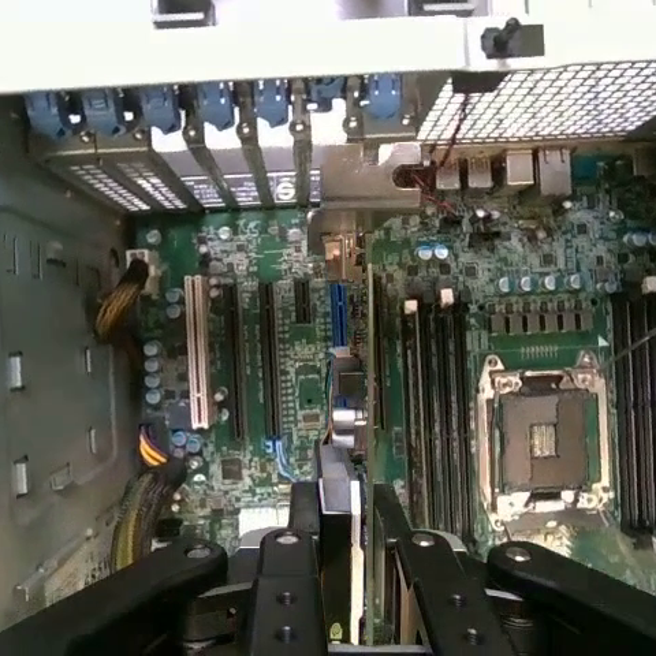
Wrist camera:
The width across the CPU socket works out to 77 mm.
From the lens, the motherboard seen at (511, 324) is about 305 mm away.
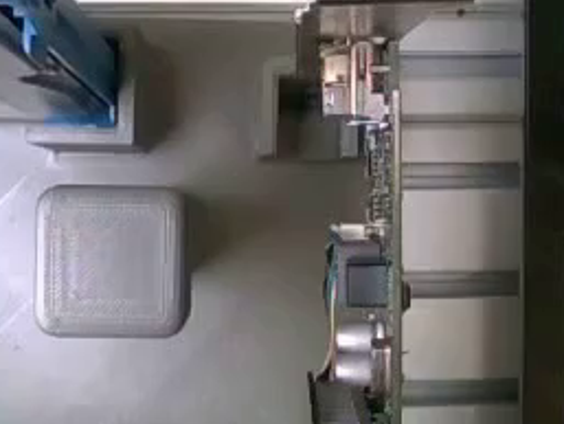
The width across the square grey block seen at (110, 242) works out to 28 mm.
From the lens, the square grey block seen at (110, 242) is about 163 mm away.
